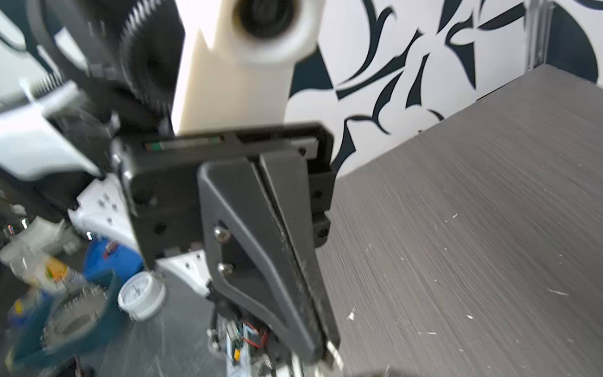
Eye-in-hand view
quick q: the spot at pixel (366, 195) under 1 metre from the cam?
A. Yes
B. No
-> A. Yes
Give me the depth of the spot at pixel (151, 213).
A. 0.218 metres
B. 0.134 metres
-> B. 0.134 metres
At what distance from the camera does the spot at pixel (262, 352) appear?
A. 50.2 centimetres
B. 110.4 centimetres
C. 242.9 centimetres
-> A. 50.2 centimetres
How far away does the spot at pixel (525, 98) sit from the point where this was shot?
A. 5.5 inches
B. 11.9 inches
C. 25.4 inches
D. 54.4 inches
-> C. 25.4 inches
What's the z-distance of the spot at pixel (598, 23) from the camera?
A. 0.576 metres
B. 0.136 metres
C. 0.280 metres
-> A. 0.576 metres
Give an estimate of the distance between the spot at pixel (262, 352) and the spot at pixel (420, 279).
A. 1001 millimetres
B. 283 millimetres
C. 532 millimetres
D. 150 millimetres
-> B. 283 millimetres
